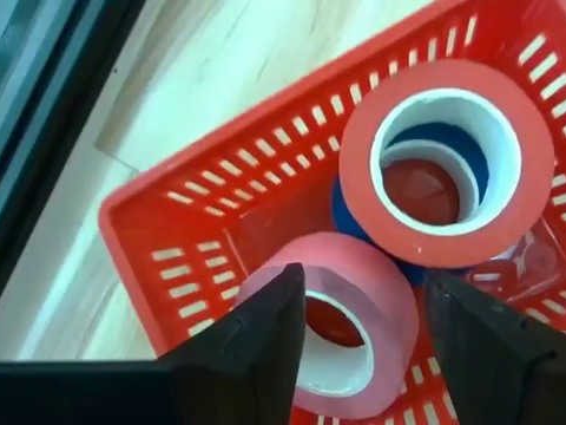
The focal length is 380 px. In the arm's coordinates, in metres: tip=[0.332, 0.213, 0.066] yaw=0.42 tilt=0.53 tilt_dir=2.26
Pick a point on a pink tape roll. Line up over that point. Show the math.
Pink tape roll: pixel (346, 260)
Going straight down, the gripper lands at: (366, 282)
Offset right in the image ≈ -0.006 m
Offset up in the image ≈ 0.006 m
Image right, in the arm's axes = (cos(yaw), sin(yaw)) = (cos(0.42), sin(0.42)) = (0.913, 0.408)
Image up, in the arm's axes = (-sin(yaw), cos(yaw)) = (-0.408, 0.913)
Move = offset right * image right + offset up * image up = -0.006 * (0.913, 0.408) + 0.006 * (-0.408, 0.913) = (-0.008, 0.003) m
Goal = tip + move = (0.332, 0.213) + (-0.008, 0.003) = (0.324, 0.216) m
Distance to move = sqrt((-0.008)^2 + 0.003^2) = 0.009 m
Already lined up (within 0.02 m)? 0.009 < 0.02, so yes
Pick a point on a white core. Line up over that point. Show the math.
White core: pixel (501, 154)
Going straight down, the gripper lands at: (366, 282)
Offset right in the image ≈ 0.042 m
Offset up in the image ≈ 0.038 m
Image right, in the arm's axes = (cos(yaw), sin(yaw)) = (cos(0.42), sin(0.42)) = (0.913, 0.408)
Image up, in the arm's axes = (-sin(yaw), cos(yaw)) = (-0.408, 0.913)
Move = offset right * image right + offset up * image up = 0.042 * (0.913, 0.408) + 0.038 * (-0.408, 0.913) = (0.023, 0.052) m
Goal = tip + move = (0.332, 0.213) + (0.023, 0.052) = (0.355, 0.265) m
Distance to move = sqrt(0.023^2 + 0.052^2) = 0.057 m
Already lined up (within 0.02 m)? 0.057 >= 0.02, so no
